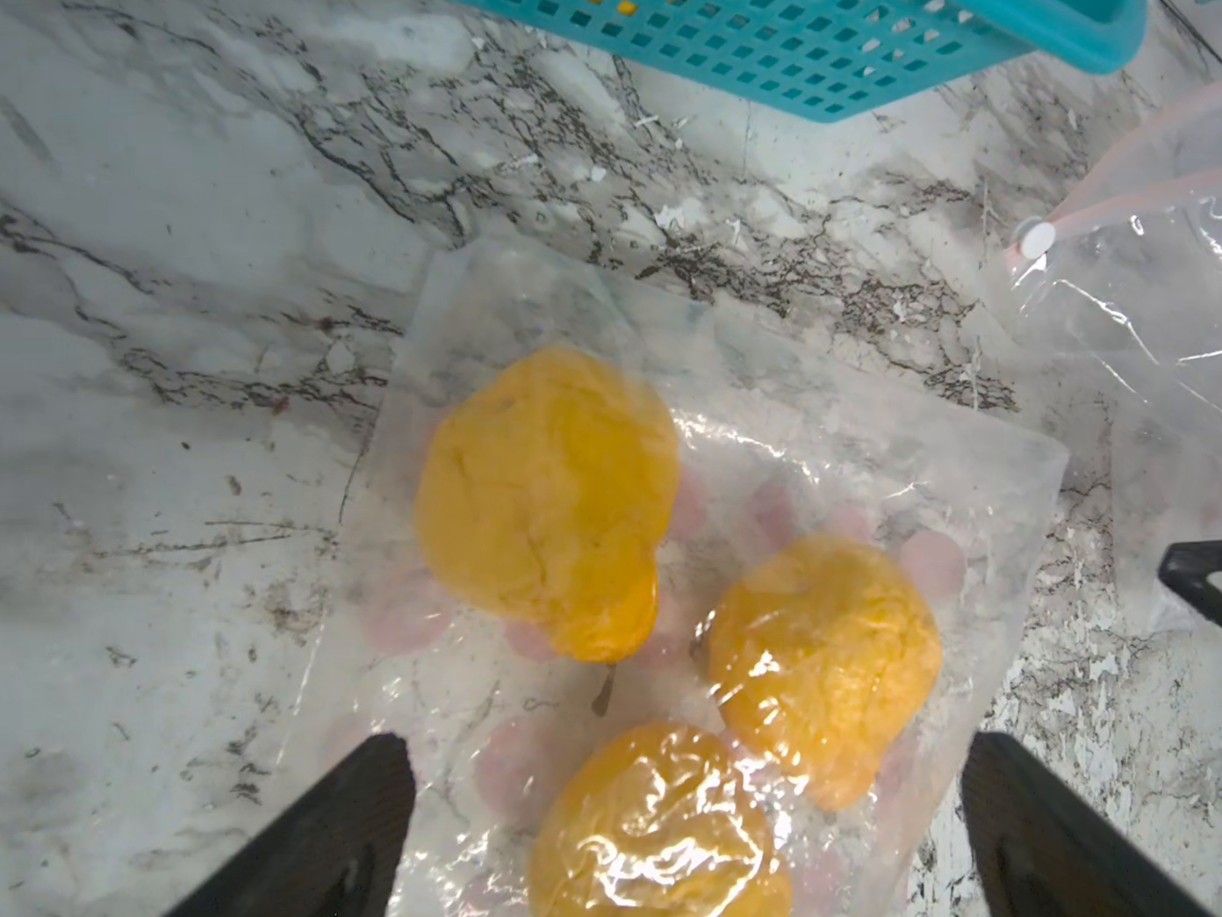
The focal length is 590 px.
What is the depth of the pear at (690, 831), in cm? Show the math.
Real span ≈ 6.6 cm
Endpoints: (540, 831), (772, 831)
Span in pixels = 772 − 540 = 232 px
Distance from the camera = focal length × real span ÷ span in pixels = 590 × 6.6 ÷ 232 = 16.8 cm
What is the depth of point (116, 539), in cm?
14.3
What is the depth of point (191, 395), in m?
0.152
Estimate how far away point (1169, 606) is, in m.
0.348
